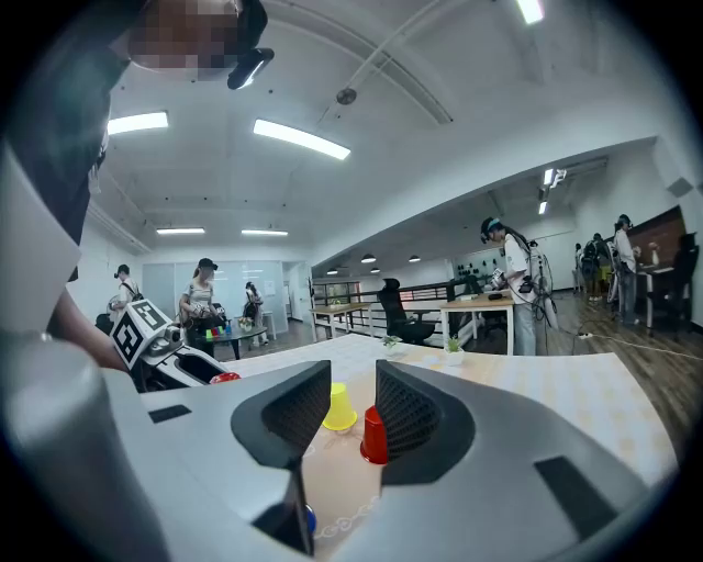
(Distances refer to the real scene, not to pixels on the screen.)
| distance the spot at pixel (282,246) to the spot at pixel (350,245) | 2.56 metres |
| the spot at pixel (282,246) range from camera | 5.15 metres |
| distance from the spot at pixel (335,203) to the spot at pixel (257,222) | 2.58 metres |
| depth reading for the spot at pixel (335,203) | 4.41 metres |
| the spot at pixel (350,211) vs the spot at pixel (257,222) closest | the spot at pixel (350,211) |
